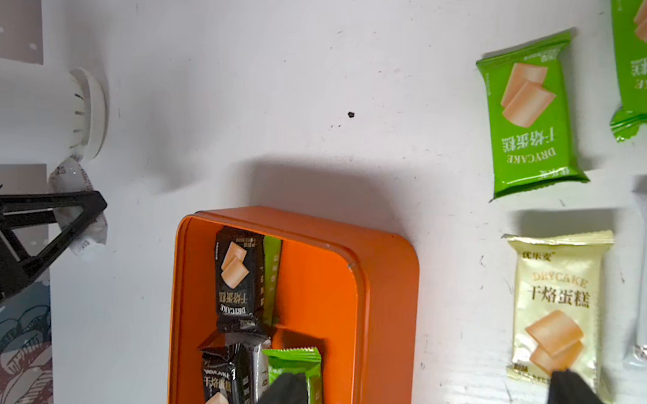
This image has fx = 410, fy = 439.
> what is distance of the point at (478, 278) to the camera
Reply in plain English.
The point at (478, 278) sits 237 mm from the camera.
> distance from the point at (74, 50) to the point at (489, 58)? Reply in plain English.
Taking depth into account, the point at (74, 50) and the point at (489, 58) are 608 mm apart.
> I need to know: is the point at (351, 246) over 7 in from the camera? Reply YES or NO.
YES
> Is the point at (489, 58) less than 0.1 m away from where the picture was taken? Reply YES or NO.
NO
